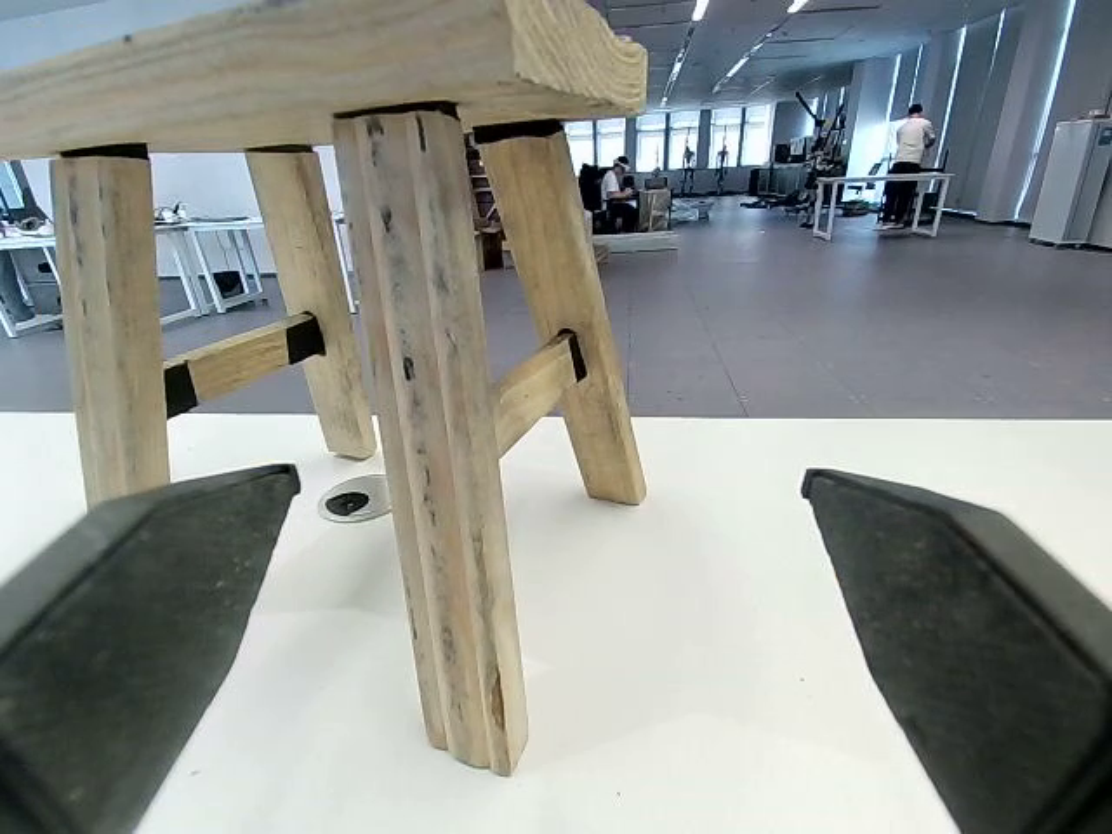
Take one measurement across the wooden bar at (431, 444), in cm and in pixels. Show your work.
True size ≈ 3.4 cm
Edges: (384, 451), (494, 437)
Apparent size = sqrt((494 - 384)^2 + (451 - 437)^2) = 111 px
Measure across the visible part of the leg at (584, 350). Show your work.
True size ≈ 20.4 cm
Edges: (520, 135), (630, 503)
Apparent size = sqrt((630 - 520)^2 + (503 - 135)^2) = 384 px
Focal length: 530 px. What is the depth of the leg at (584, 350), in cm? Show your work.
Depth = focal length * true size / apparent size = 530 * 20.4 / 384 = 28.2 cm
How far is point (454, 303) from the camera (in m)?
0.140
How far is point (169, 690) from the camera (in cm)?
6.6
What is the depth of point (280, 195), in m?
0.308
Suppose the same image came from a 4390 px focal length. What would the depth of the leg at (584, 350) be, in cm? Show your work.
Depth = focal length * true size / apparent size = 4390 * 20.4 / 384 = 233.2 cm
